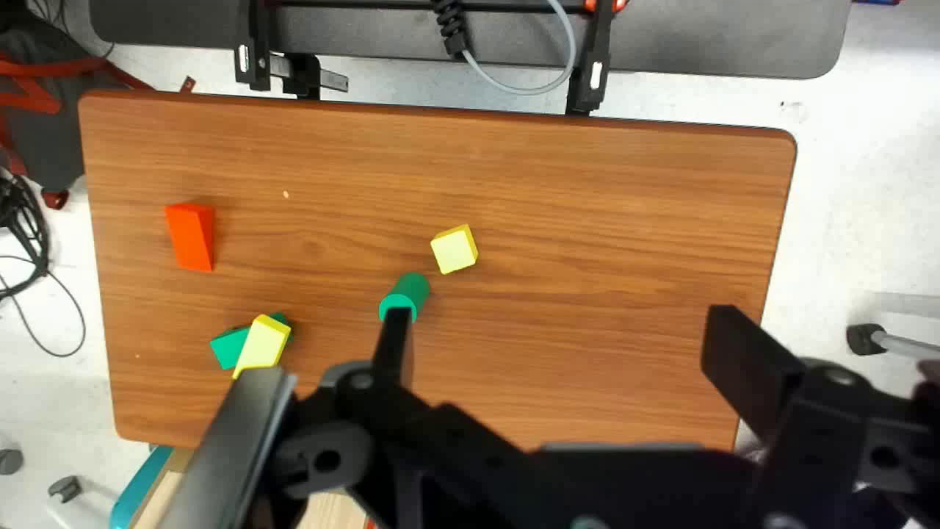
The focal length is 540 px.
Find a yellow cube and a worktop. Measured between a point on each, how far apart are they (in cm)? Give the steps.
Yellow cube: at (454, 249), depth ≈ 42.7 cm
Worktop: at (602, 214), depth ≈ 43.4 cm
Offset across the image ≈ 12.3 cm
Depth offset = 43.4 - 42.7 = 0.7 cm
Straight-line distance = √(offset across the image² + depth offset²) = √(12.3² + 0.7²) = 12.3 cm
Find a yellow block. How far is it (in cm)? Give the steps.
Location: (265, 342)
Edge pixels: (243, 345), (280, 358)
Span in the image = √((280 - 243)² + (358 - 345)²) = 39 px
Actual span ≈ 3.4 cm
Distance from the camera = focal length · actual span / span in the image = 540 · 3.4 / 39 = 47.1 cm
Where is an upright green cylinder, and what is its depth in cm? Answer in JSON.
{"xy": [410, 289], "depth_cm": 42.6}
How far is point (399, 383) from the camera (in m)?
0.116
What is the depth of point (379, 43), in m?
0.423
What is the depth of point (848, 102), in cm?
101.9
